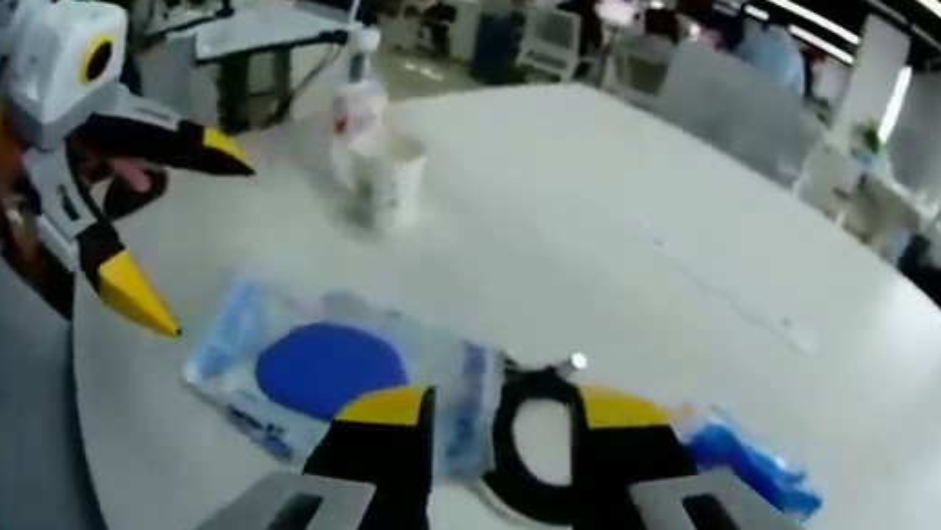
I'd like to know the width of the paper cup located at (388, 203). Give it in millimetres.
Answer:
Around 61 millimetres, I'd say.
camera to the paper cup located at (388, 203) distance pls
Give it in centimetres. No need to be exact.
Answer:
The depth is 35 centimetres.
